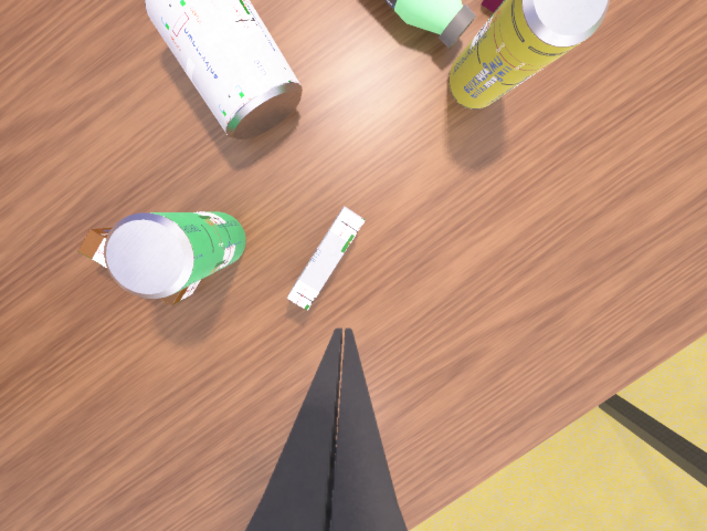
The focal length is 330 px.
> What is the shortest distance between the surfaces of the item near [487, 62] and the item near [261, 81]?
Approximately 13.7 cm.
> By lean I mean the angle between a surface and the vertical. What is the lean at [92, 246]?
Approximately 90°.
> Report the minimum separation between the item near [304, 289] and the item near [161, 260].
Approximately 5.9 cm.
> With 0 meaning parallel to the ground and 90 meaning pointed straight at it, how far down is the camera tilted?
Approximately 80°.
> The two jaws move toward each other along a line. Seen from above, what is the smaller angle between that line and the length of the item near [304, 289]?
Approximately 58°.
